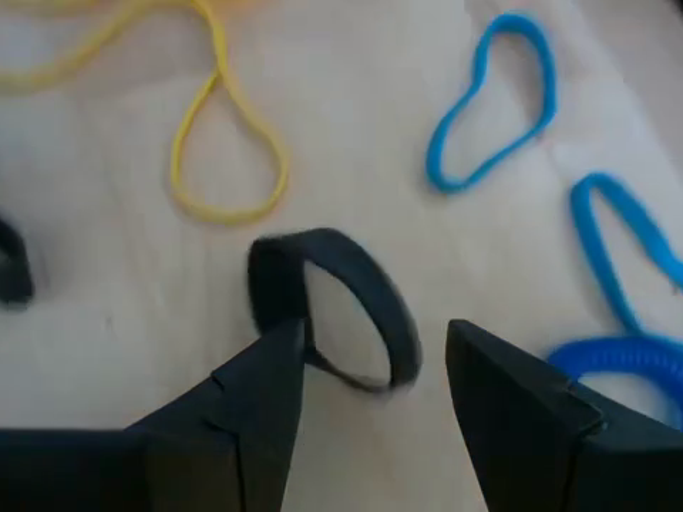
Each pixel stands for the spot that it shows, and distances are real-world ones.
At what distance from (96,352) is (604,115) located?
0.186m

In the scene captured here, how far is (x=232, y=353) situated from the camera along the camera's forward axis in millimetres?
126

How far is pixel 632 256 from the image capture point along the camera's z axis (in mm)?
157

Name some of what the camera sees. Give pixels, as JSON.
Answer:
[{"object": "black band", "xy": [337, 307]}]

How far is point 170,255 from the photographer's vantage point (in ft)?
0.427

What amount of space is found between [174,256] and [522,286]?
0.107m

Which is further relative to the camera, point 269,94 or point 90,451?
point 269,94

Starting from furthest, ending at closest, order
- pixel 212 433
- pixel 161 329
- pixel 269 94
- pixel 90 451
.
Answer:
pixel 269 94 > pixel 161 329 > pixel 212 433 > pixel 90 451

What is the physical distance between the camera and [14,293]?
0.379 ft

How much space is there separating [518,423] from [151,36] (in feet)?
0.497

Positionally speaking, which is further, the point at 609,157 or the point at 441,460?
the point at 609,157

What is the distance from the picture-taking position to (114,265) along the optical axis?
127mm

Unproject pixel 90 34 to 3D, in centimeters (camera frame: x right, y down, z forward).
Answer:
(-8.0, -7.0, 14.3)

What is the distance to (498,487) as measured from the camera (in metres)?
0.080

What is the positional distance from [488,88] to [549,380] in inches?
4.79

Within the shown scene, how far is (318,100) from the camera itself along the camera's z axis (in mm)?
151

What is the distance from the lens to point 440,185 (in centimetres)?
14.8

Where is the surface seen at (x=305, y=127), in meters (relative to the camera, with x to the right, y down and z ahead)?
(-0.012, -0.041, 0.148)
